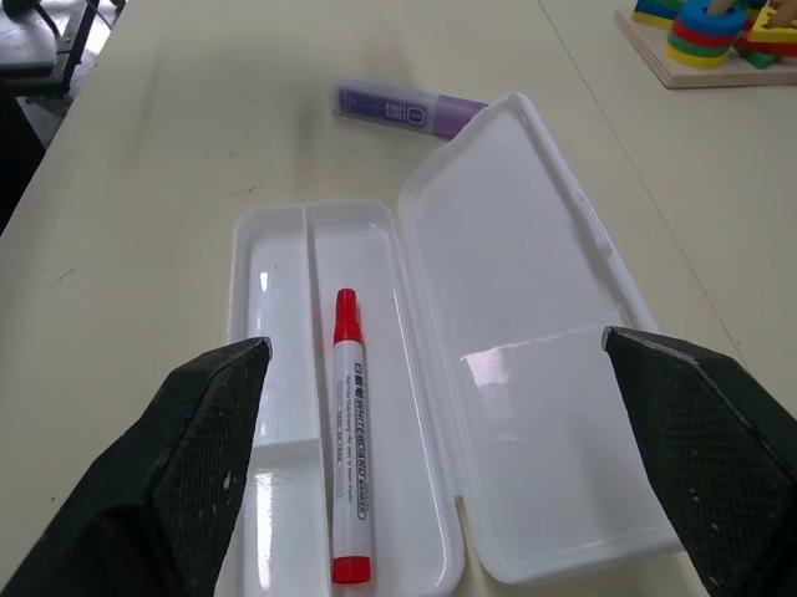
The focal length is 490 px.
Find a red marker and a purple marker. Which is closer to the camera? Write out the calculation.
Red marker: pixel (353, 500), depth ≈ 19.3 cm
Purple marker: pixel (419, 111), depth ≈ 32.4 cm
Comparison: 19.3 < 32.4
Answer: red marker
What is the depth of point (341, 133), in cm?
34.1
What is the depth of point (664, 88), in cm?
40.6
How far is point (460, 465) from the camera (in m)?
0.204
